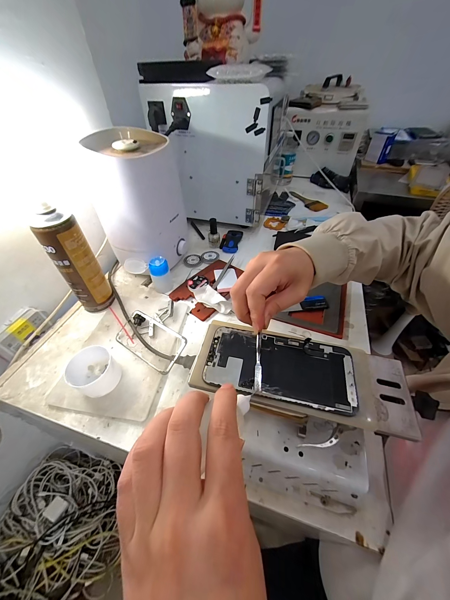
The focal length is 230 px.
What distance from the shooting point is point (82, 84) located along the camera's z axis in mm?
434

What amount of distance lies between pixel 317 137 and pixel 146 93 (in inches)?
24.20

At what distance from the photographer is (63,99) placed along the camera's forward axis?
0.408 metres

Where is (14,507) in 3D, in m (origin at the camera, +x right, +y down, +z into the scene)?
(-0.561, 0.553, 0.622)

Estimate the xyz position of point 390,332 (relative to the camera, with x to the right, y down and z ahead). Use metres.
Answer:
(0.765, 0.151, 1.078)

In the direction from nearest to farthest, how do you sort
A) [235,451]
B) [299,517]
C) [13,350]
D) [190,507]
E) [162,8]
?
[190,507] < [235,451] < [299,517] < [13,350] < [162,8]

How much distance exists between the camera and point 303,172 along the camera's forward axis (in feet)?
3.059

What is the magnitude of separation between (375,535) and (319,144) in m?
1.035

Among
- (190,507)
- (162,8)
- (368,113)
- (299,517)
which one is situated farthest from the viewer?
(368,113)

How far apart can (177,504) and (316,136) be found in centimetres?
105.8

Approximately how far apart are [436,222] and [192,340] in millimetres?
433

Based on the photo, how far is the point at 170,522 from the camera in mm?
114

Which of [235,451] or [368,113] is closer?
[235,451]

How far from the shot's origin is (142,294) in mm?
523

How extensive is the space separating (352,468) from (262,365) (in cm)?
13.5

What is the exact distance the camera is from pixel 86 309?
48.5 centimetres

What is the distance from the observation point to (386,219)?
0.353m

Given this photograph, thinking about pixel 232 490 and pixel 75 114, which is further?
pixel 75 114

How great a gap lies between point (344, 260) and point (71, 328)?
0.499m

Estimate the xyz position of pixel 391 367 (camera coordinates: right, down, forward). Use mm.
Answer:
(167, 67, 233)

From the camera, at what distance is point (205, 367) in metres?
0.235

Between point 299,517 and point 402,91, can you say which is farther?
point 402,91

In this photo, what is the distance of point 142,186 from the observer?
1.355 feet
